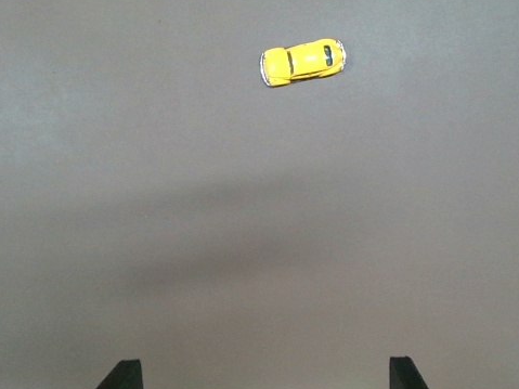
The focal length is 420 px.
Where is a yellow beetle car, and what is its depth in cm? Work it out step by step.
Position in the image: (302, 60)
Edge pixels: (260, 70), (345, 54)
Size in pixels = √((345 − 260)² + (70 − 54)²) = 86 px
Actual size ≈ 11.2 cm
Distance from the camera = focal length × actual size / size in pixels = 420 × 11.2 / 86 = 54.7 cm
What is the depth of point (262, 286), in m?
0.645
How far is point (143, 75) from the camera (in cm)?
57.9
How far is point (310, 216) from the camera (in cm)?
61.7
